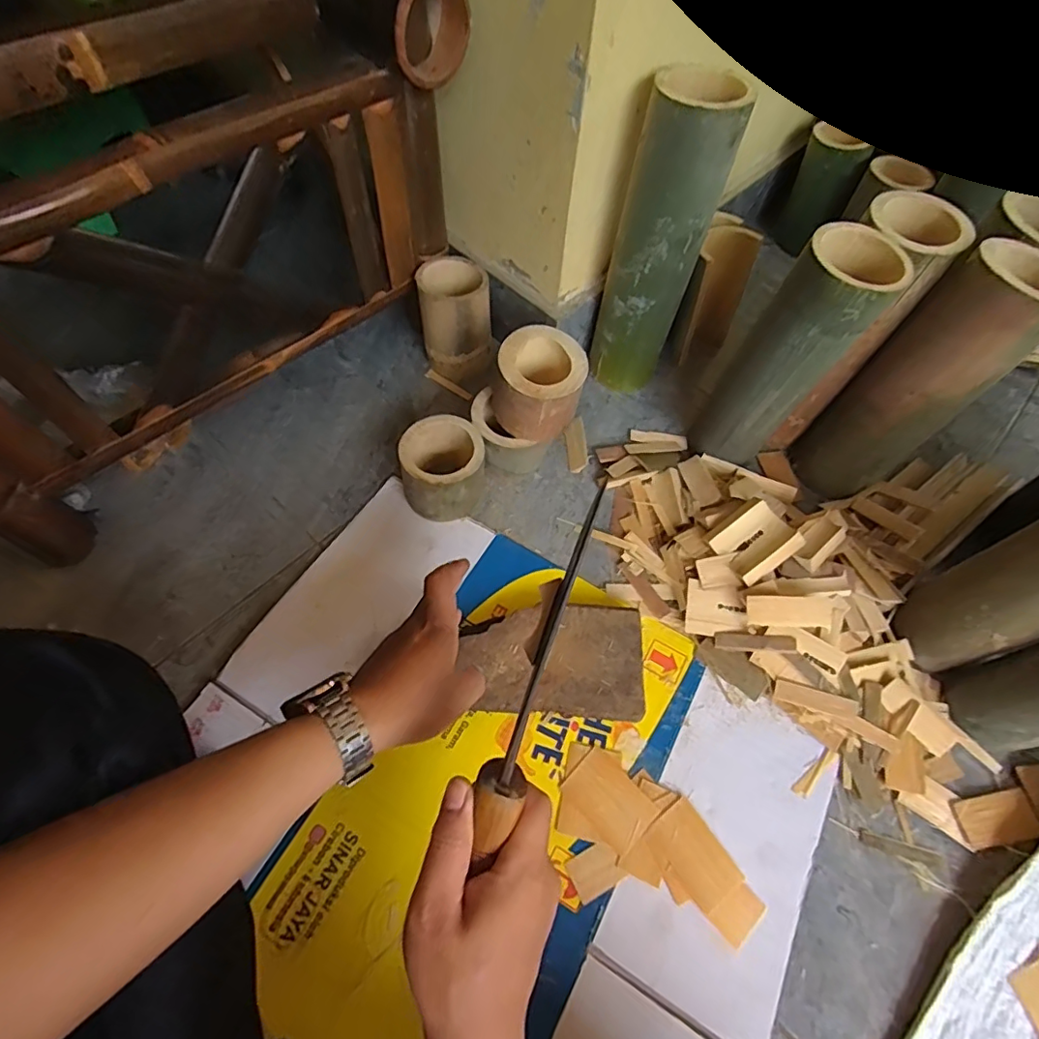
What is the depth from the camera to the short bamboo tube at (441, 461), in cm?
60.4
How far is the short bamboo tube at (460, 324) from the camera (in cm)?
69.8
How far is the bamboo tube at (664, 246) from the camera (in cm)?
61.3
